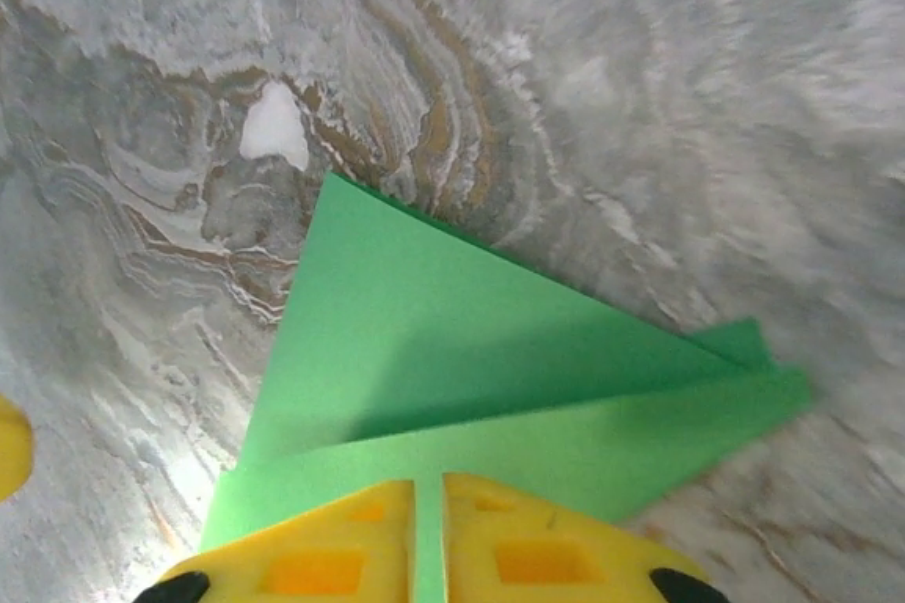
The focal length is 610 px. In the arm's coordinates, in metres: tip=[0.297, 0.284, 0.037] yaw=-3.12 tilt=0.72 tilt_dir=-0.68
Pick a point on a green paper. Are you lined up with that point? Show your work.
Green paper: pixel (603, 457)
Going straight down, the gripper lands at: (467, 484)
Gap right in the picture ≈ 0.022 m
Gap up in the picture ≈ 0.007 m
Picture right, in the arm's axes = (cos(yaw), sin(yaw)) = (cos(-3.12), sin(-3.12)) = (-1.000, -0.022)
Picture up, in the arm's axes = (-sin(yaw), cos(yaw)) = (0.022, -1.000)
Move = gap right · picture right + gap up · picture up = 0.022 · (-1.000, -0.022) + 0.007 · (0.022, -1.000) = (-0.022, -0.007) m
Goal = tip + move = (0.297, 0.284) + (-0.022, -0.007) = (0.275, 0.277) m
Length of the move = √((-0.022)² + (-0.007)²) = 0.023 m
Lined up (within 0.02 m)? 0.023 ≥ 0.02, so no
